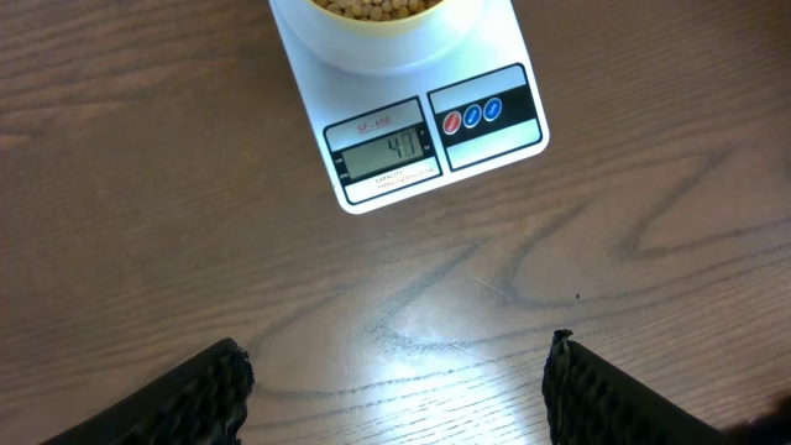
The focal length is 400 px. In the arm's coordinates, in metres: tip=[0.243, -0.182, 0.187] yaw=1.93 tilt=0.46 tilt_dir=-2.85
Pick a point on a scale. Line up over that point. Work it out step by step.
Scale: pixel (418, 127)
Where the gripper would land: (389, 270)
Gap right in the image: about 0.019 m
Gap up in the image: about 0.098 m
Image right, in the arm's axes = (cos(yaw), sin(yaw)) = (cos(1.93), sin(1.93)) = (-0.352, 0.936)
Image up, in the arm's axes = (-sin(yaw), cos(yaw)) = (-0.936, -0.352)
Move = gap right * image right + gap up * image up = 0.019 * (-0.352, 0.936) + 0.098 * (-0.936, -0.352) = (-0.098, -0.017) m
Target = tip + move = (0.243, -0.182) + (-0.098, -0.017) = (0.145, -0.199) m
Length of the move = sqrt((-0.098)^2 + (-0.017)^2) = 0.099 m
Lined up before the move (within 0.02 m)? 0.099 >= 0.02, so no
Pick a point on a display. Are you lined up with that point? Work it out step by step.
Display: pixel (391, 150)
Where the gripper would land: (389, 270)
Gap right in the image: about 0.000 m
Gap up in the image: about 0.083 m
Image right, in the arm's axes = (cos(yaw), sin(yaw)) = (cos(1.93), sin(1.93)) = (-0.352, 0.936)
Image up, in the arm's axes = (-sin(yaw), cos(yaw)) = (-0.936, -0.352)
Move = gap right * image right + gap up * image up = 0.000 * (-0.352, 0.936) + 0.083 * (-0.936, -0.352) = (-0.078, -0.029) m
Target = tip + move = (0.243, -0.182) + (-0.078, -0.029) = (0.165, -0.211) m
Length of the move = sqrt((-0.078)^2 + (-0.029)^2) = 0.083 m
Lined up (within 0.02 m)? 0.083 >= 0.02, so no
